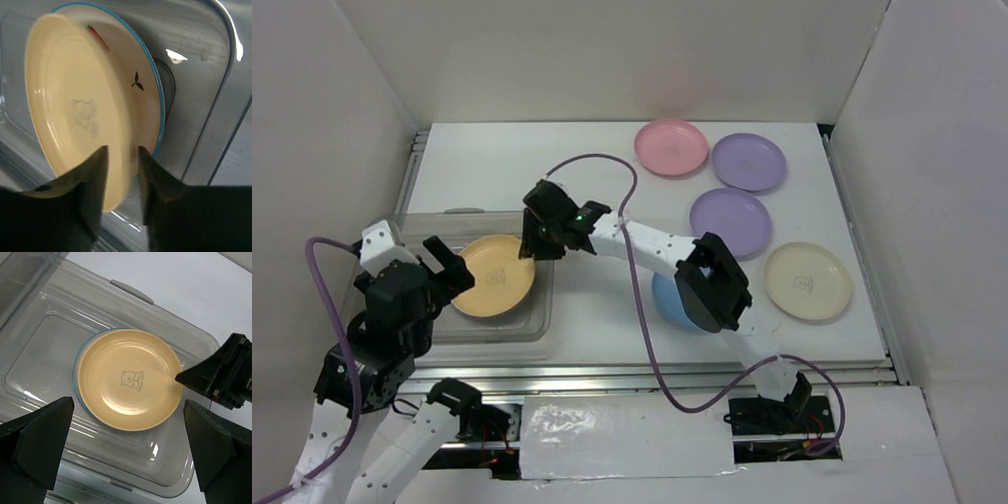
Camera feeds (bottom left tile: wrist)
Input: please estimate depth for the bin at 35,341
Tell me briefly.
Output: Roughly 41.0 centimetres.
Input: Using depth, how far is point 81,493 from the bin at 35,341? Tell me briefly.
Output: Somewhere around 29.5 centimetres.
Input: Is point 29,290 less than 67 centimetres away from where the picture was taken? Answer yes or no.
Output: Yes.
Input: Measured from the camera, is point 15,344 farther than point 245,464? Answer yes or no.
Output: Yes.
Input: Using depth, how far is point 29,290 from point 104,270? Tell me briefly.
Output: 18.0 centimetres or so.
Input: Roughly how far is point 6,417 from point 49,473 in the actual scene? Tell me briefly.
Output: I'd say 29.7 centimetres.
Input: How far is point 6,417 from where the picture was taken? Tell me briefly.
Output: Its depth is about 36.1 centimetres.
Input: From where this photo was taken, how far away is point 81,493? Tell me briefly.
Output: Approximately 36.3 centimetres.
